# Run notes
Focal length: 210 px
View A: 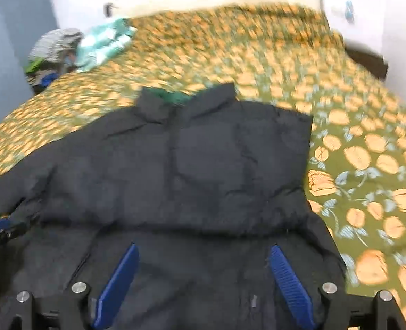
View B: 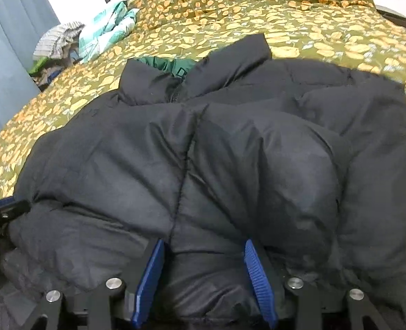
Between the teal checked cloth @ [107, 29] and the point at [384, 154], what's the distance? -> approximately 60 inches
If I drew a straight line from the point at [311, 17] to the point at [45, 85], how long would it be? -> approximately 83 inches
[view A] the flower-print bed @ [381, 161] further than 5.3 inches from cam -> yes
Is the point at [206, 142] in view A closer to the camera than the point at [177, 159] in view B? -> no
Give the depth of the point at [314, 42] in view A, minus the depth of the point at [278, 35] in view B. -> 20 inches
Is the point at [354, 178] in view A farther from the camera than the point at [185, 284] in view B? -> yes
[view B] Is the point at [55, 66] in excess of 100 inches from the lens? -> no
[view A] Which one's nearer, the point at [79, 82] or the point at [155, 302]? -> the point at [155, 302]
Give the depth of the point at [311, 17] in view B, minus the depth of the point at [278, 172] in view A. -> 9 inches
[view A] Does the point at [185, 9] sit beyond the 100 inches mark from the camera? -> no
